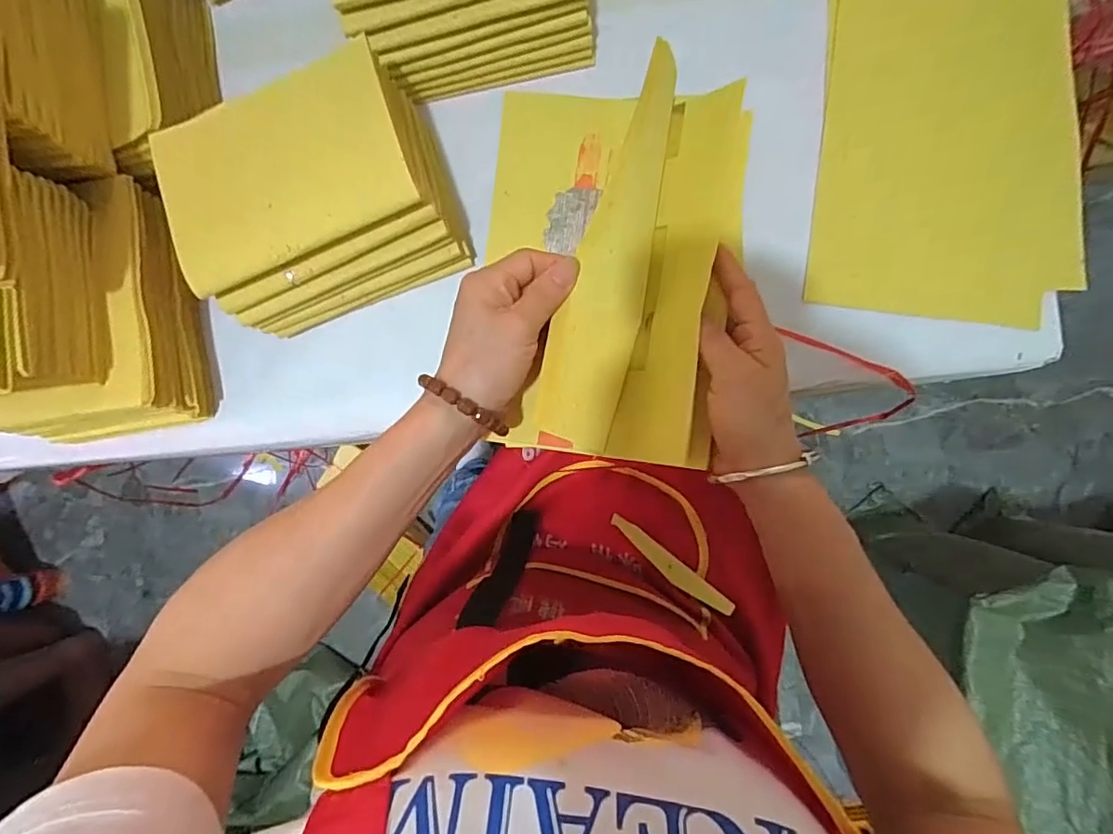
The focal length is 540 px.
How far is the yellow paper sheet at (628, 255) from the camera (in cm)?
33.1
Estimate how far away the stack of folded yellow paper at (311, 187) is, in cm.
36.4
